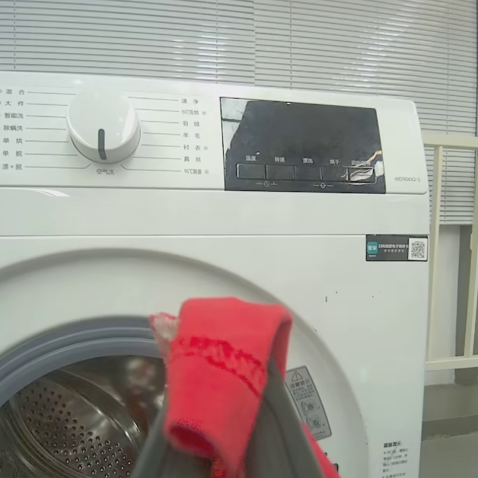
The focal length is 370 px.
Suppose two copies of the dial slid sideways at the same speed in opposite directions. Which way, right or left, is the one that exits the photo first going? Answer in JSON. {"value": "left"}
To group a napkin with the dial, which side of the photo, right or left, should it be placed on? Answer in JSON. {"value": "left"}
